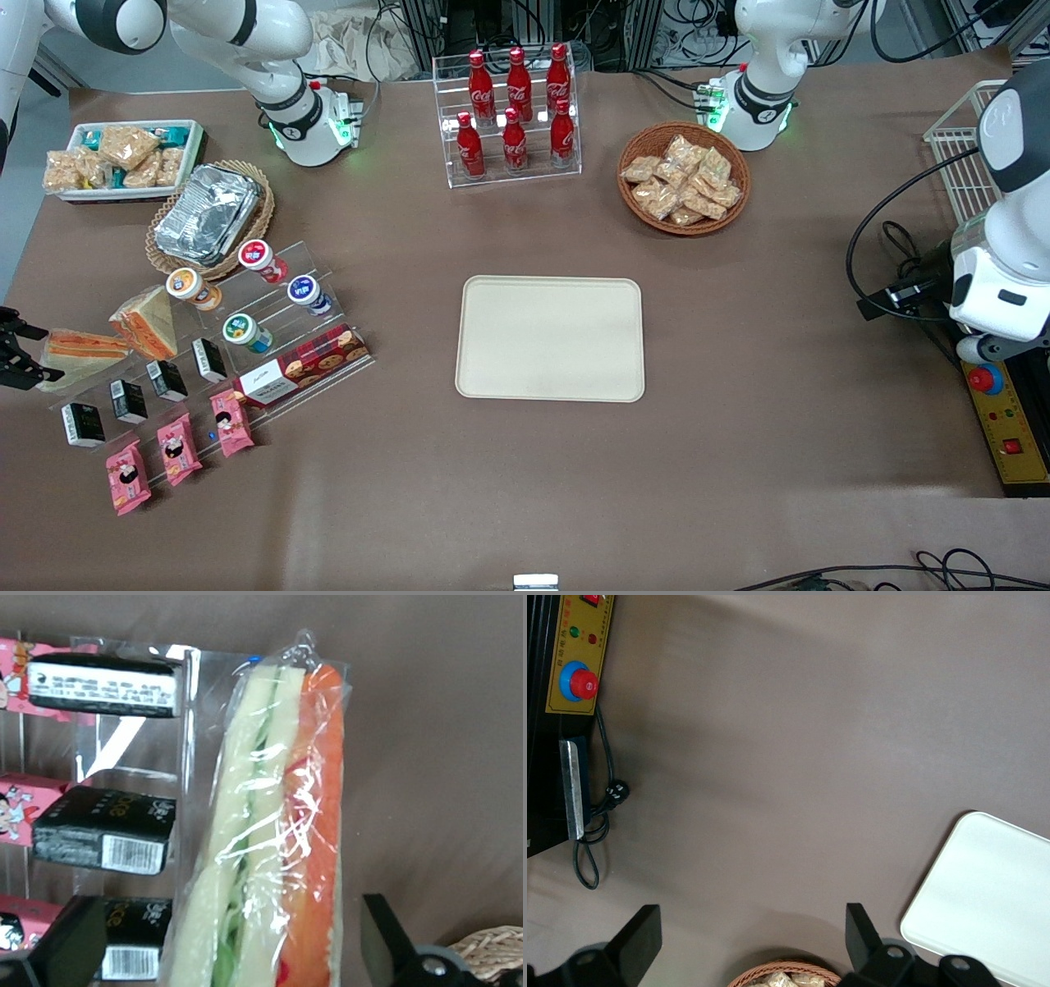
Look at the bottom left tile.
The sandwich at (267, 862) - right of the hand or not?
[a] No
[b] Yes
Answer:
b
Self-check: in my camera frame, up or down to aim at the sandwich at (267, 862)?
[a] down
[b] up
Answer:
b
